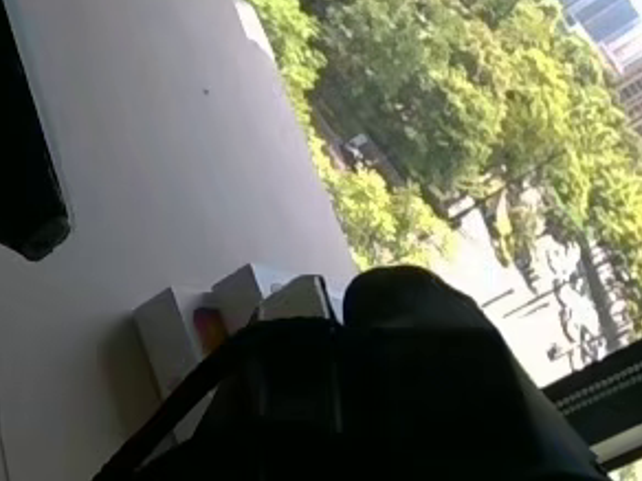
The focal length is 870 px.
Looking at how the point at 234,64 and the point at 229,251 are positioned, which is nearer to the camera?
the point at 229,251

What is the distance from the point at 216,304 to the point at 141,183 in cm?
11.0

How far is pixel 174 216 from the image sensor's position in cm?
51.4

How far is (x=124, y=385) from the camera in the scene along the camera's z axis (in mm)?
393

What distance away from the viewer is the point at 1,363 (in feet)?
1.111

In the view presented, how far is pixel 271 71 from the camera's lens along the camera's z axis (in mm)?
836

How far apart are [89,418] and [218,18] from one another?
1.705 ft

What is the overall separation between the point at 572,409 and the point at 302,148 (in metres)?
0.328

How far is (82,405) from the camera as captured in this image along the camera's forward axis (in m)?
0.364

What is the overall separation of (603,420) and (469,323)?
2.403 feet

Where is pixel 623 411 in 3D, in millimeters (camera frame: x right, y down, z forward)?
(256, 146, 758)

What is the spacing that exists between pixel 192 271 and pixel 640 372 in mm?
440

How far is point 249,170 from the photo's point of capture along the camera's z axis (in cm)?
66.5

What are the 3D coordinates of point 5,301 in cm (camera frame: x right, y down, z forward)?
(-13.2, 2.6, 35.7)

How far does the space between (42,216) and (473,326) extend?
4.5 cm

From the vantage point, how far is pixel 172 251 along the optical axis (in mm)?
489

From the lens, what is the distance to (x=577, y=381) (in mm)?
772

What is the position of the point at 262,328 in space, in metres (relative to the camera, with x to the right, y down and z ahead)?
(-0.005, 0.008, 0.080)

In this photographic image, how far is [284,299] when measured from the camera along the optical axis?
0.097 meters
